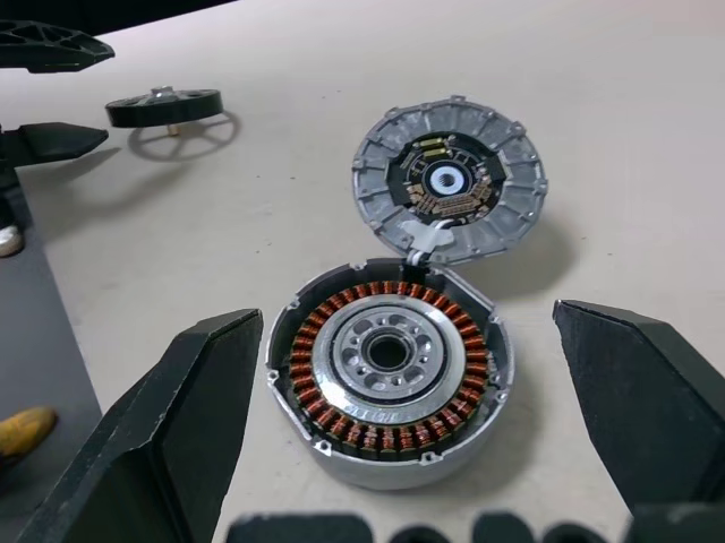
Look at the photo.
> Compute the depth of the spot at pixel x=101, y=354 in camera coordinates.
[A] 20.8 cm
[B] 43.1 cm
A
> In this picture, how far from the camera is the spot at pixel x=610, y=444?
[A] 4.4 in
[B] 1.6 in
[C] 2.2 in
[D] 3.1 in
D
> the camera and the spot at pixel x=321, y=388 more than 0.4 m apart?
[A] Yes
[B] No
B
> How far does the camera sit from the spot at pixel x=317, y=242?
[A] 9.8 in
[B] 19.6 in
A
